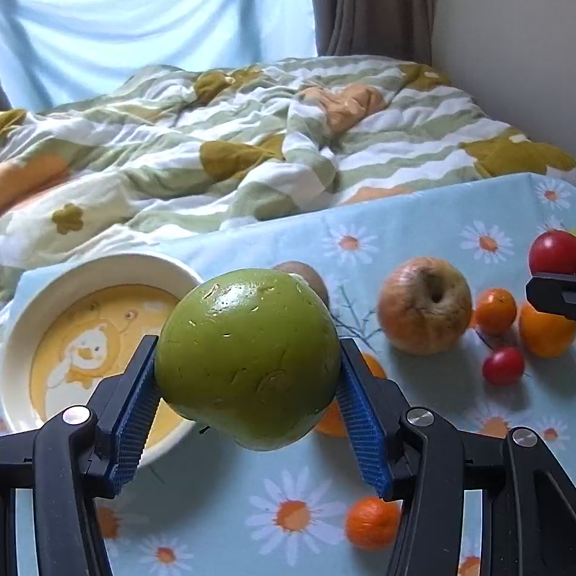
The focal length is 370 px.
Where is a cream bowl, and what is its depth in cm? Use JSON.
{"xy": [139, 268], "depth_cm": 32.5}
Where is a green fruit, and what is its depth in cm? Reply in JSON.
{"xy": [247, 360], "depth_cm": 8.5}
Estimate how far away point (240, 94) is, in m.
1.017
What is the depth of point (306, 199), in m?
0.626
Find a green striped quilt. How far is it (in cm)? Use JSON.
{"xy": [180, 153], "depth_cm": 75.3}
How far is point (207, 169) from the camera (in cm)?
73.4
